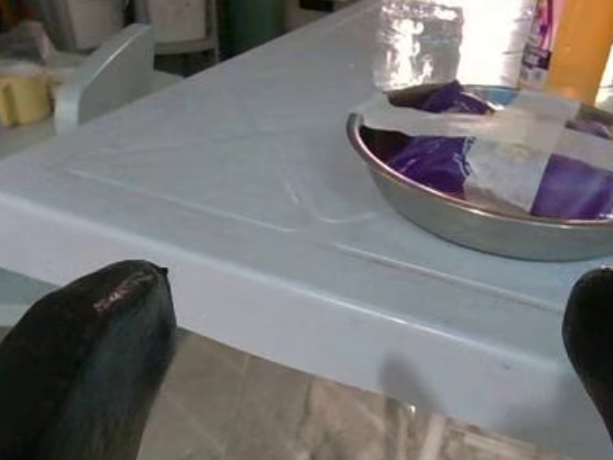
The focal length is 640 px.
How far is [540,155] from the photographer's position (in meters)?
0.292

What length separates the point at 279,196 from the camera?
0.319m

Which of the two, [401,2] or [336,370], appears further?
[401,2]

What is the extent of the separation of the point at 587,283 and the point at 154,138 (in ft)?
1.035

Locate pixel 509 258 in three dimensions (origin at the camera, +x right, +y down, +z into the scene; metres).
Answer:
(0.090, 0.013, 0.276)

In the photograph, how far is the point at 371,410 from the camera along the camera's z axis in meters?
1.122

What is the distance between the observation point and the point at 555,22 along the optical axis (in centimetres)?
39.2

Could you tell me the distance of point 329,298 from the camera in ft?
0.820

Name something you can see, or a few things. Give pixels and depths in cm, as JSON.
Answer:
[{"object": "taped bowl", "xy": [518, 176], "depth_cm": 28.7}]

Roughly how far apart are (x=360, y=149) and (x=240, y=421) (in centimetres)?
89.2

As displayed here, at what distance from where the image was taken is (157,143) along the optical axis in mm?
372

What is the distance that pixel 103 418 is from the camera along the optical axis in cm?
7.3

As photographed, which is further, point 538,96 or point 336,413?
point 336,413

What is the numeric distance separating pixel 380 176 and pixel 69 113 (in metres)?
0.577

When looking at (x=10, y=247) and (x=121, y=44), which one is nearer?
(x=10, y=247)

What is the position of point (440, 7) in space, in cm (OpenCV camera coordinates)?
(9.0, -14.8, 42.3)

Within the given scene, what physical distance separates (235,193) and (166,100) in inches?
5.79

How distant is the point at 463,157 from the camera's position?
0.299m
